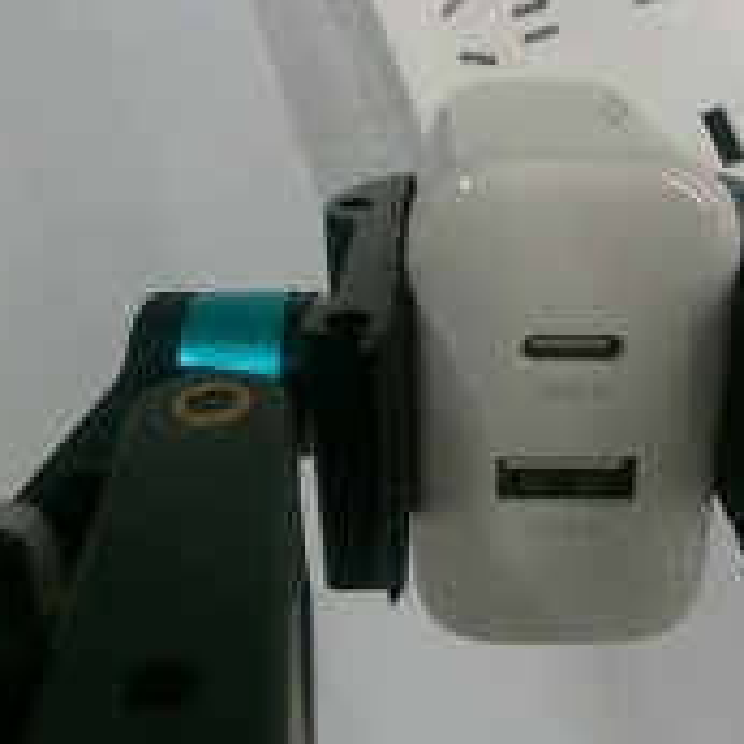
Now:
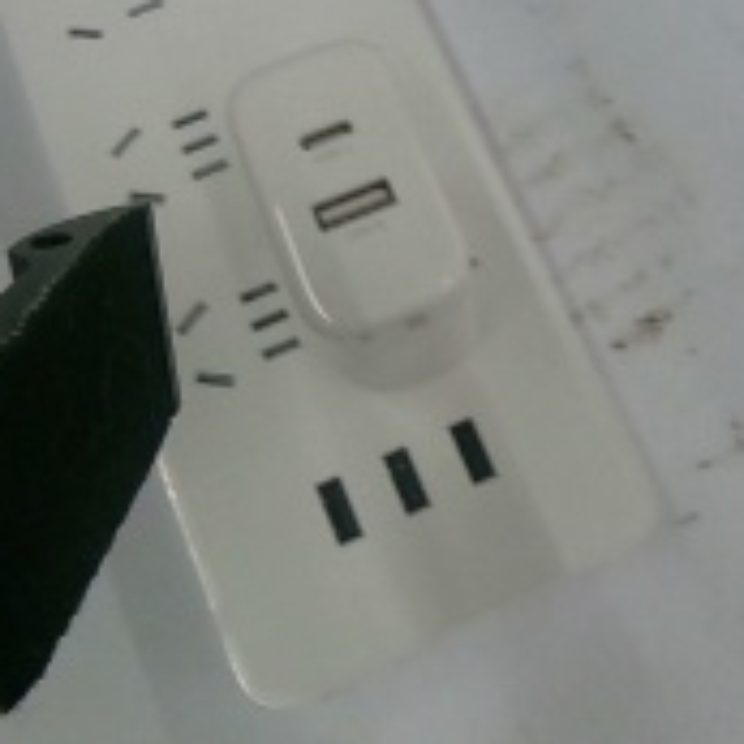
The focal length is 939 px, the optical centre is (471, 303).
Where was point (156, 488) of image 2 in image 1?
hidden
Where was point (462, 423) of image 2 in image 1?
[713, 111]
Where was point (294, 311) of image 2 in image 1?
[553, 2]
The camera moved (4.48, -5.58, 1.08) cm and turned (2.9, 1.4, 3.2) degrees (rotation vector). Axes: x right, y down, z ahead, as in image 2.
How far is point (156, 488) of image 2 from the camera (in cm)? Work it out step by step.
In image 1: hidden, so can't triangulate
Estimated depth: about 20.9 cm
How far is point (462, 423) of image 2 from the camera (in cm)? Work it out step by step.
In image 1: (713, 111)
Lens distortion: small
Without the rotation = (713, 111) rotated by (-2.9, -1.4, -3.2) degrees = (677, 149)
Shift in y = 149 - 423 = -274 px
Pixels from centre = 149 - 303 = -154 px
Depth = (focal length * move down - pixels from centre * move ahead) / shift = (939 * (-5.58) - (-154) * 1.08) / (-274) = (-5239.62 - (-166.32)) / (-274) = -5073.3 / (-274) = 18.5 cm
